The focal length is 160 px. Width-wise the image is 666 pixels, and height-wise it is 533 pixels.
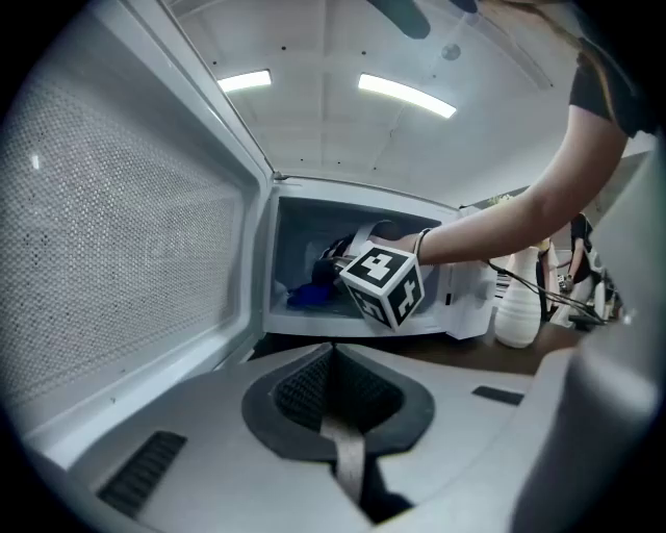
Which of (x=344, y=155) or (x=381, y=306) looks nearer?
(x=381, y=306)

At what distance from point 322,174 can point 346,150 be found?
129.8 centimetres

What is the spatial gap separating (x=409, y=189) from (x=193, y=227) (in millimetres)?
5436

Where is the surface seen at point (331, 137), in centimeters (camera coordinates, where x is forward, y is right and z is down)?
(312.4, -2.8, -304.3)

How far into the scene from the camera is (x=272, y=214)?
0.21m

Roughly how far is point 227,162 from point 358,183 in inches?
7.12

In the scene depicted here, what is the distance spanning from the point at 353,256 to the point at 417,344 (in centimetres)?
21.0

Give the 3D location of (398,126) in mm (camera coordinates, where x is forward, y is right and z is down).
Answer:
(2470, 1349, -2886)

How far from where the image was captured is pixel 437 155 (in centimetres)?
281.8

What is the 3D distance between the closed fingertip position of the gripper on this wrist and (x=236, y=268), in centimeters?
13.4

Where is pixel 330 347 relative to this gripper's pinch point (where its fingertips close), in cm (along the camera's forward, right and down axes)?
(-0.9, -1.0, 0.3)

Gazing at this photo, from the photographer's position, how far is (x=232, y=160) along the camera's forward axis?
11.0cm

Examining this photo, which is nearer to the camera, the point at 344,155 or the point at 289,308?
the point at 289,308

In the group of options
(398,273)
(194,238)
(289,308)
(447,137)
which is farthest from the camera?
(447,137)

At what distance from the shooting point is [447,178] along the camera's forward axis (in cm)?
281.1

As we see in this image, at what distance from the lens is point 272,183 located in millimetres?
195

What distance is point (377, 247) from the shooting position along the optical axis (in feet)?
0.61

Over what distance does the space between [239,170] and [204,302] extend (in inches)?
4.98

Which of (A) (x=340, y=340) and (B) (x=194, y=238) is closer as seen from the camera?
(B) (x=194, y=238)

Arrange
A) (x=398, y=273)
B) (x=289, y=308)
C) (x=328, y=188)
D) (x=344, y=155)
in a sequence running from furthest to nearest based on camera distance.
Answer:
(x=344, y=155), (x=289, y=308), (x=328, y=188), (x=398, y=273)

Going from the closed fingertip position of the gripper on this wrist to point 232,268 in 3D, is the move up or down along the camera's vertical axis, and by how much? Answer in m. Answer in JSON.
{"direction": "up", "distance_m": 0.051}

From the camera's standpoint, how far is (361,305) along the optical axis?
187mm

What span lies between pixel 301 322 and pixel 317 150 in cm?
465.4

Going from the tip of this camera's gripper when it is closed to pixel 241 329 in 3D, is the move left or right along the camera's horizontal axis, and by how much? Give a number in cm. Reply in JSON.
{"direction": "left", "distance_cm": 11.0}

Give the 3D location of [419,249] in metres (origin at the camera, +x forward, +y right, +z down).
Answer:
(0.195, 0.117, -0.022)

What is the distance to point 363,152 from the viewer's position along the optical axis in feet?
11.64

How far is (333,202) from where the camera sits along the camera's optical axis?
22.9 cm
